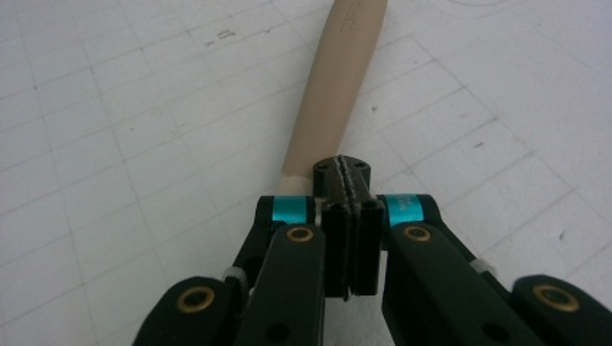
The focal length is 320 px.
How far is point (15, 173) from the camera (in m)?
0.121
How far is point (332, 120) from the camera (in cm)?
11.1
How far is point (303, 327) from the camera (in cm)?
4.4
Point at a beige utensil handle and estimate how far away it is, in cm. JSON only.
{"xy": [350, 38], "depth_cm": 12.3}
